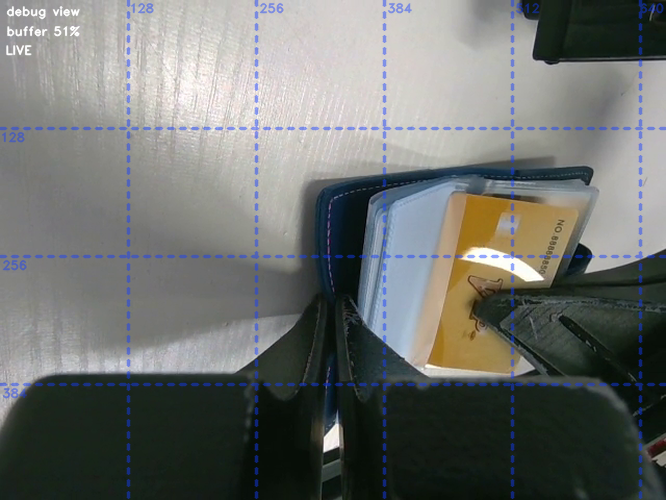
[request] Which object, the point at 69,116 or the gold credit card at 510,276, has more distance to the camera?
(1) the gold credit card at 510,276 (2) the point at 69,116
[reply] 1
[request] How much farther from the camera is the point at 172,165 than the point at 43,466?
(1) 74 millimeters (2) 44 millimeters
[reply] 1
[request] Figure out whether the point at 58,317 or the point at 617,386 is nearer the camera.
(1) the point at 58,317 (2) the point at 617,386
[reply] 1
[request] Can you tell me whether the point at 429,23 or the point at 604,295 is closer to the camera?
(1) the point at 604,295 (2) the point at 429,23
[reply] 2
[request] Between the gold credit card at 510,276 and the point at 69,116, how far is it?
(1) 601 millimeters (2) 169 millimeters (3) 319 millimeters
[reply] 2
